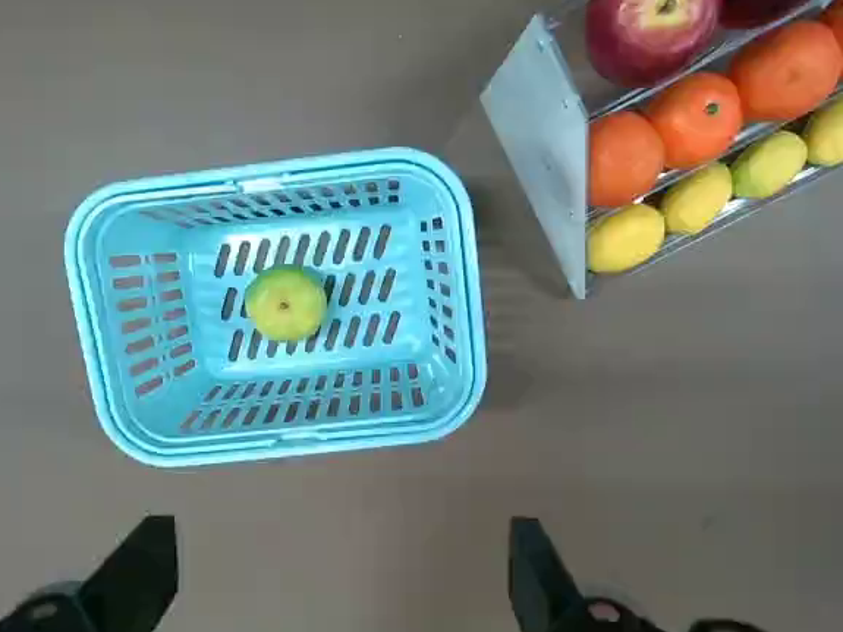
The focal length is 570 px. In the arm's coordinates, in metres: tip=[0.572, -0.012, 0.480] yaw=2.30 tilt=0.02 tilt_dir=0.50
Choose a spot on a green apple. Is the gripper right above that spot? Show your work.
Green apple: pixel (288, 304)
Spot straight below the gripper: (378, 326)
Error right in the picture ~ -0.087 m
Error up in the picture ~ 0.030 m
Picture right, in the arm's axes = (cos(yaw), sin(yaw)) = (cos(2.30), sin(2.30)) = (-0.666, 0.746)
Picture up, in the arm's axes = (-sin(yaw), cos(yaw)) = (-0.746, -0.666)
Move = error right * picture right + error up * picture up = -0.087 * (-0.666, 0.746) + 0.030 * (-0.746, -0.666) = (0.036, -0.085) m
New position = tip + move = (0.572, -0.012) + (0.036, -0.085) = (0.608, -0.097) m
Length of the move = sqrt(0.036**2 + (-0.085)**2) = 0.092 m
Lined up (within 0.02 m)? 0.092 >= 0.02, so no
